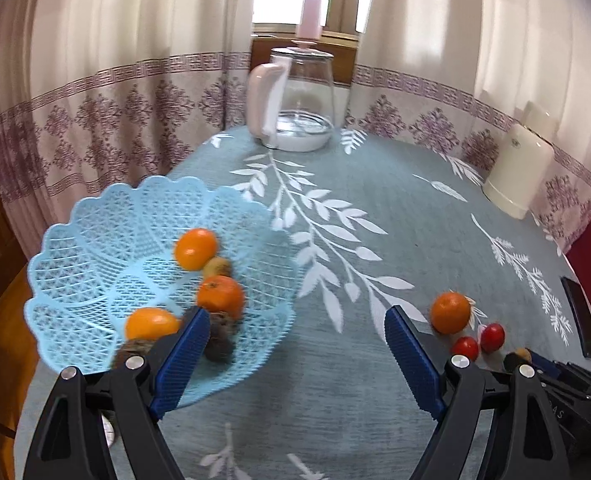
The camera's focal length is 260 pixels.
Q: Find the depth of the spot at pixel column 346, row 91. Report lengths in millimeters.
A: About 572mm.
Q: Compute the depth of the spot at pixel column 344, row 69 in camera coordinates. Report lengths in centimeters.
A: About 54.2cm.
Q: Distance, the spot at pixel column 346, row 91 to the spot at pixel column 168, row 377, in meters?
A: About 0.680m.
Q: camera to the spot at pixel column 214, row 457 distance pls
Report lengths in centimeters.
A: About 11.6cm.
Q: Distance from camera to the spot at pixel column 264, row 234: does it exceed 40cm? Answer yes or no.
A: No.
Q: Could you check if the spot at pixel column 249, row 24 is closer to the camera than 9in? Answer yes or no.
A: No.
